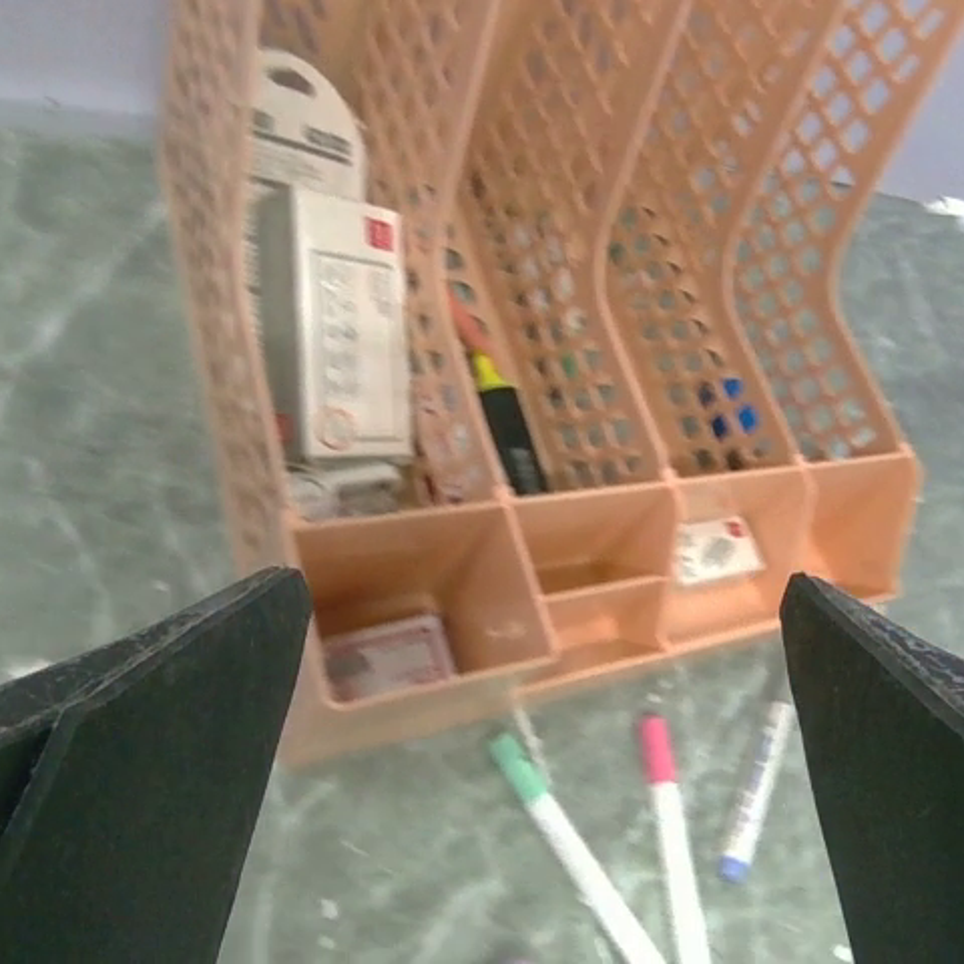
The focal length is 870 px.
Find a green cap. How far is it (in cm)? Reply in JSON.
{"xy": [517, 764], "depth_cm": 36.6}
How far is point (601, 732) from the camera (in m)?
0.40
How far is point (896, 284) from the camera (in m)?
0.71
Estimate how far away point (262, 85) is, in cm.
37.2
